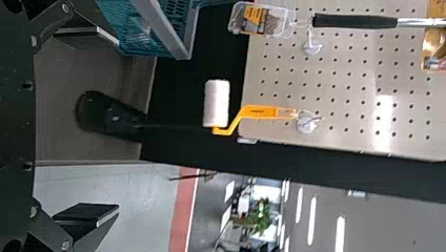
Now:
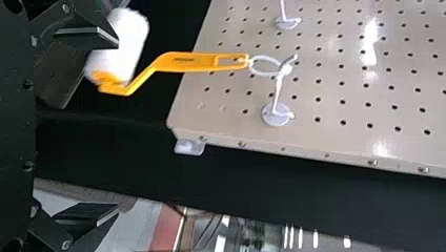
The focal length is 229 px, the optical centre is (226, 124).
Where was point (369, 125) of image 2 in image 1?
[361, 131]
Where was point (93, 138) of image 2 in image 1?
[177, 133]
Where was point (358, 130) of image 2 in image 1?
[354, 134]
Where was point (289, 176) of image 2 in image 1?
[311, 155]
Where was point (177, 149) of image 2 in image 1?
[238, 141]
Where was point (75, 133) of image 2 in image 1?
[163, 130]
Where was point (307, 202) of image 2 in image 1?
[322, 170]
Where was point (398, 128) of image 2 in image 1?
[378, 132]
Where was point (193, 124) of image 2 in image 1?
[255, 133]
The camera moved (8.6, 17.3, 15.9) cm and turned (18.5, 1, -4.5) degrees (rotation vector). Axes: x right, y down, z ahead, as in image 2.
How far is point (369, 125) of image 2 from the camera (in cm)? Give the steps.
In image 1: (361, 131)
Lens distortion: small
Without the rotation = (361, 131) rotated by (-18.5, -1, 4.5) degrees = (361, 219)
Parallax in y = 219 - 125 = 94 px
Pixels from centre = 219 - 124 = 95 px
Depth = (focal length · move down - pixels from centre · move ahead) / parallax = (229 · 17.3 - 95 · 15.9) / 94 = (3961.7 - 1510.5) / 94 = 2451.2 / 94 = 26.1 cm
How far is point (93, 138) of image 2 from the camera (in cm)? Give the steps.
In image 1: (177, 133)
Lens distortion: small
Without the rotation = (177, 133) rotated by (-18.5, -1, 4.5) degrees = (166, 206)
Parallax in x = 166 - 93 = 73 px
Pixels from centre = 166 - 226 = -60 px
Depth = (focal length · move right - pixels from centre · move ahead) / parallax = (229 · 8.6 - (-60) · 15.9) / 73 = (1969.4 - (-954)) / 73 = 2923.4 / 73 = 40.0 cm
